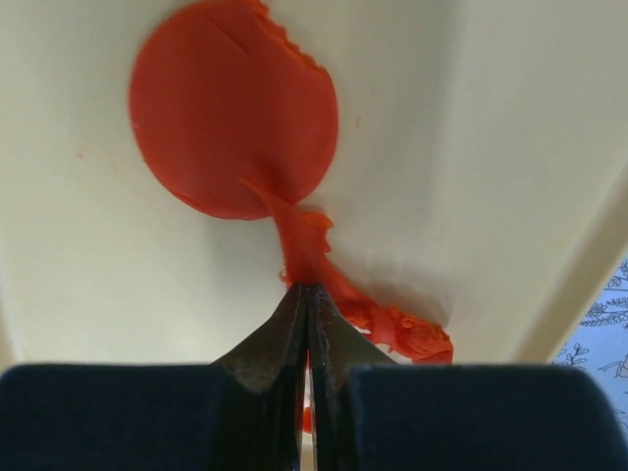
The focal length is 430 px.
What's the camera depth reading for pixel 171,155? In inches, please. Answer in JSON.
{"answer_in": 5.2}
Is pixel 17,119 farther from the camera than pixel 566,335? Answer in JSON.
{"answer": false}
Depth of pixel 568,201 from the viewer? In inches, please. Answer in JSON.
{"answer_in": 5.4}
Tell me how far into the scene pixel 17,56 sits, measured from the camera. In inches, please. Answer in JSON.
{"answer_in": 4.8}
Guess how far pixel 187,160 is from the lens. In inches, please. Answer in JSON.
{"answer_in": 5.2}
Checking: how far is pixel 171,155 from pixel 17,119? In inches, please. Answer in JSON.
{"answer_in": 2.0}
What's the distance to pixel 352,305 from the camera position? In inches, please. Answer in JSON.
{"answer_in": 6.0}
